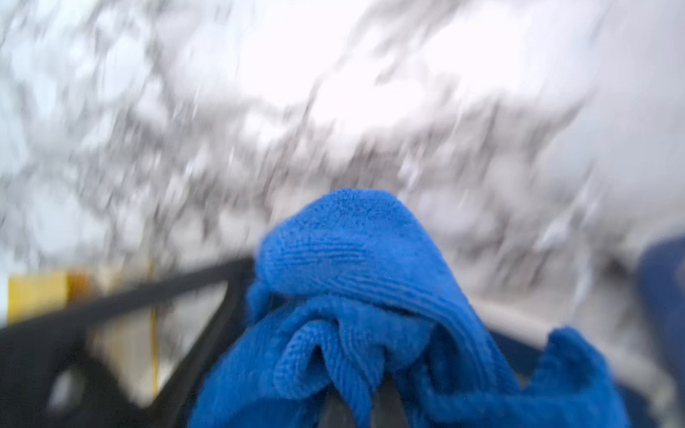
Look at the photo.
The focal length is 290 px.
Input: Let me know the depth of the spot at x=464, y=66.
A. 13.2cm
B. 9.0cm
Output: B. 9.0cm
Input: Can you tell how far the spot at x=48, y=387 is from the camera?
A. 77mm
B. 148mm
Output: A. 77mm
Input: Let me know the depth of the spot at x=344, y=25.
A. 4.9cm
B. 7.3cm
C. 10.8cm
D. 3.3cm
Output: C. 10.8cm
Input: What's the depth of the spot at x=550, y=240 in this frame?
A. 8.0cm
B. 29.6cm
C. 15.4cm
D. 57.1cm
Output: A. 8.0cm
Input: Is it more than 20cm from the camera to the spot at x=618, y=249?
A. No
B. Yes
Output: A. No
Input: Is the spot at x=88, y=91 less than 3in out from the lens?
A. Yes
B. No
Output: B. No
